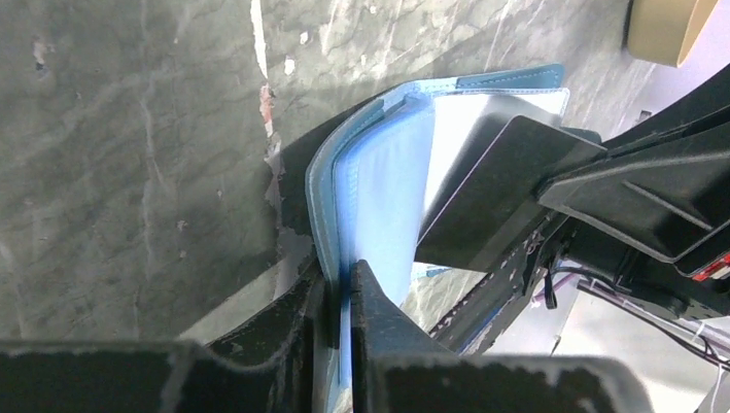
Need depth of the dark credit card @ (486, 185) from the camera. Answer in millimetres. roughly 199 millimetres
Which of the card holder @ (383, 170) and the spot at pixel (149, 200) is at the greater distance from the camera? the card holder @ (383, 170)
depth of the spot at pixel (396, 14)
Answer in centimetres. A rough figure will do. roughly 15 centimetres
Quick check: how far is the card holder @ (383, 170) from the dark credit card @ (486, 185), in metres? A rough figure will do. roughly 0.07 metres
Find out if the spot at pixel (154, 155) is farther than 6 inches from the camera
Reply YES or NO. NO
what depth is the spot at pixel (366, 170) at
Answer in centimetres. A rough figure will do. roughly 14 centimetres
